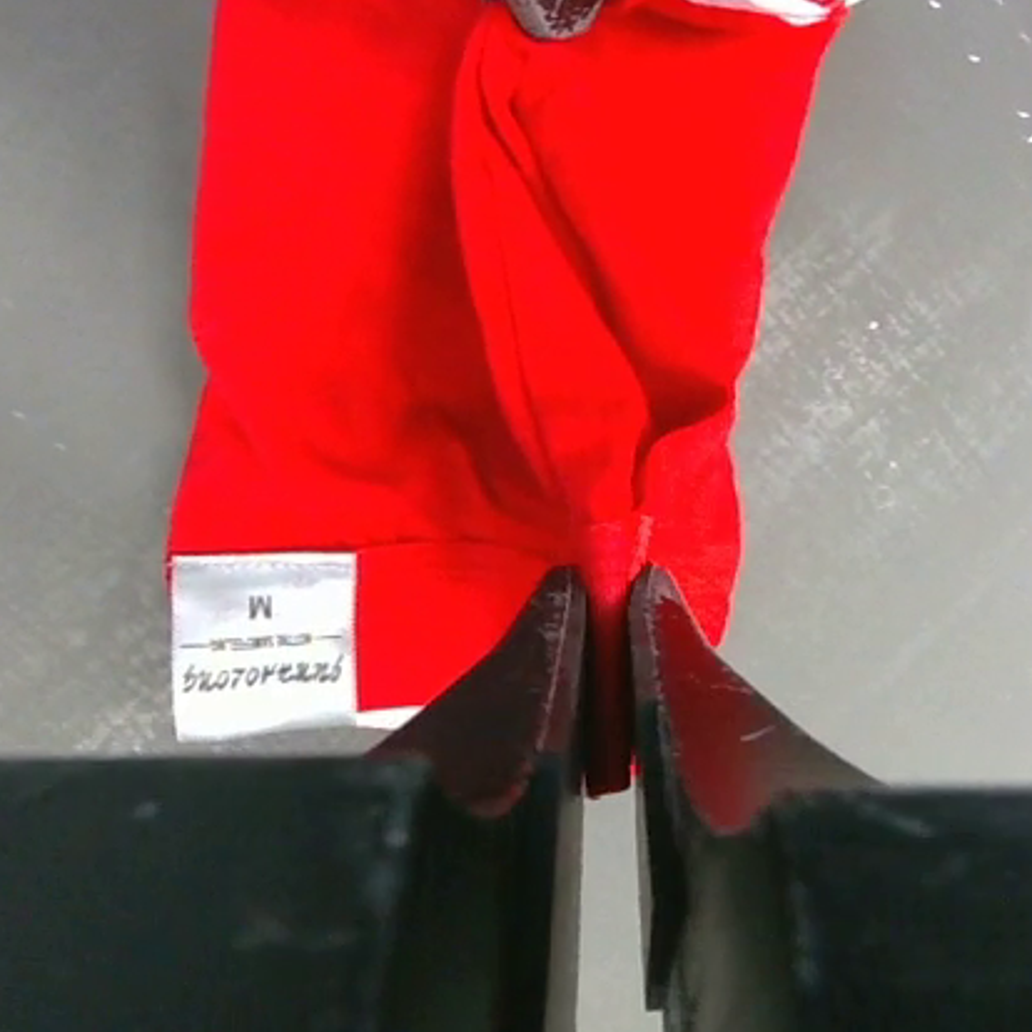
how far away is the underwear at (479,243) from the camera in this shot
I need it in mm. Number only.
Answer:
152
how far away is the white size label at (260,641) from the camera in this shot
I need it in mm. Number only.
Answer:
176
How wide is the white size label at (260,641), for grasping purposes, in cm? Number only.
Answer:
3.1
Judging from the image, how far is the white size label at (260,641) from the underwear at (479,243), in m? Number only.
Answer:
0.083
